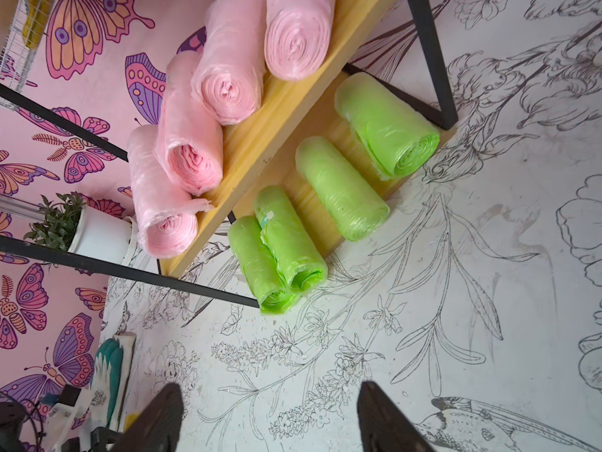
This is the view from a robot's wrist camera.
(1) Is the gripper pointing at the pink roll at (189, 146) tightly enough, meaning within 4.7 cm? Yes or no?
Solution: no
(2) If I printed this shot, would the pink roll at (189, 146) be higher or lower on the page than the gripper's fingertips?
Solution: higher
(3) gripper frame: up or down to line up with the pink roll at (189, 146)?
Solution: up
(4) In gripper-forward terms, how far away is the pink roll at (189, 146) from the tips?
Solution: 16.5 cm
